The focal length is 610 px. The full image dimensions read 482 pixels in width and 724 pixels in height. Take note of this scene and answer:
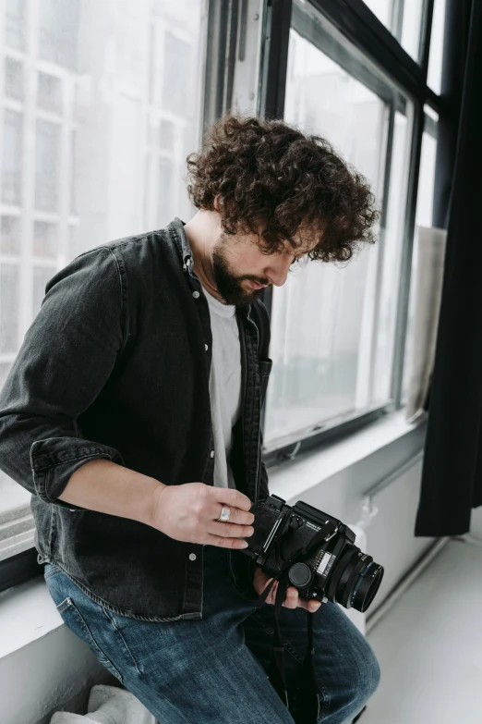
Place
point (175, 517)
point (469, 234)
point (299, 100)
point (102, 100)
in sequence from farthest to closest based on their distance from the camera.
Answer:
point (469, 234), point (299, 100), point (102, 100), point (175, 517)

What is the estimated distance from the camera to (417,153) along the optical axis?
8.13 feet

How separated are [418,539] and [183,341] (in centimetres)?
199

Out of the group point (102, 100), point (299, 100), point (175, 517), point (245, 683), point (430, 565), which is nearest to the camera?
point (175, 517)

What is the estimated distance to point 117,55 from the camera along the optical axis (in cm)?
113

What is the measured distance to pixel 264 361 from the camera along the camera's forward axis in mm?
1210

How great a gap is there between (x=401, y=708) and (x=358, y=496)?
0.59 m

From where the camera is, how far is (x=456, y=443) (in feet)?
7.26

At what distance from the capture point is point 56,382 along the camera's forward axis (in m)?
0.75

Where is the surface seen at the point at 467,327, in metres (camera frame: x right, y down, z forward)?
(0.80, -0.12, 2.16)

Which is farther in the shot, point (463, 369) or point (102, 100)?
point (463, 369)

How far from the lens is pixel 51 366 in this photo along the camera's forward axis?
0.75 m

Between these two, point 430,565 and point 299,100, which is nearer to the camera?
point 299,100

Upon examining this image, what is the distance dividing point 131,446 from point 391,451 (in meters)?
1.51

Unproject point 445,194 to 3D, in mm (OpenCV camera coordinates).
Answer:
(845, -691, 2527)

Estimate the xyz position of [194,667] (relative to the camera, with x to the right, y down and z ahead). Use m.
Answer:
(-0.07, 0.43, 0.87)

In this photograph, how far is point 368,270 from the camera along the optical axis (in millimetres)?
2338

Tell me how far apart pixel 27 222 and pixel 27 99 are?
192 millimetres

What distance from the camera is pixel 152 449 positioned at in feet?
2.97

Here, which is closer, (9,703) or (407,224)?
(9,703)

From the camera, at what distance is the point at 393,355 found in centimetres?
266

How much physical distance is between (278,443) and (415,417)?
0.88 m

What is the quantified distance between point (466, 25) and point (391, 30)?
35 centimetres
